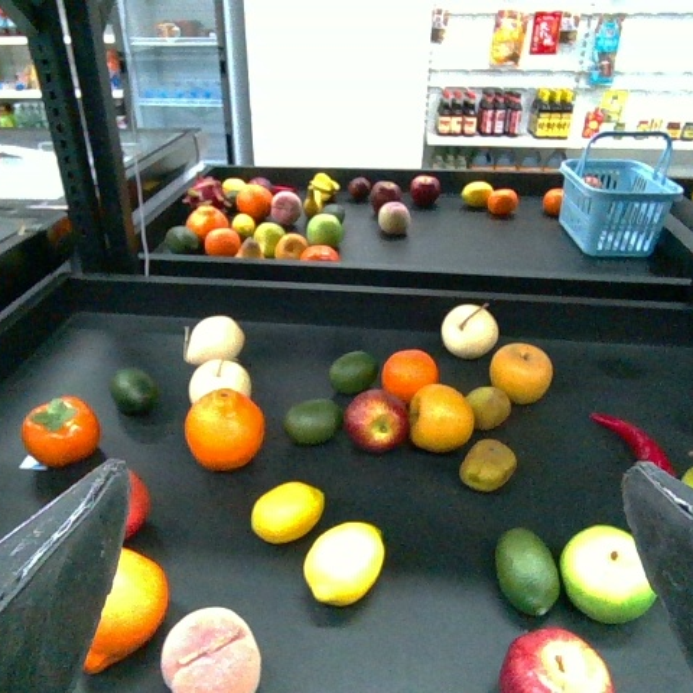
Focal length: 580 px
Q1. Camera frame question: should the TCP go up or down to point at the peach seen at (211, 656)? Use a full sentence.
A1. To aim directly at the peach seen at (211, 656), the end effector must shift, in its own camera frame, down.

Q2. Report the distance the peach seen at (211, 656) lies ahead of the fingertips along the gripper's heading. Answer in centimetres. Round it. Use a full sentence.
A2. Counting only the direction the gripper points, the peach seen at (211, 656) is ahead of the jaw tips by 19cm.

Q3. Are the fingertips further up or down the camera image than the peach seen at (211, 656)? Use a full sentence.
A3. In the camera image, the fingertips appear further up.

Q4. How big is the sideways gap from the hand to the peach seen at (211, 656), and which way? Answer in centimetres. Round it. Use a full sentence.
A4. The sideways correction needed to align the end effector with the peach seen at (211, 656) is 10cm to the left.

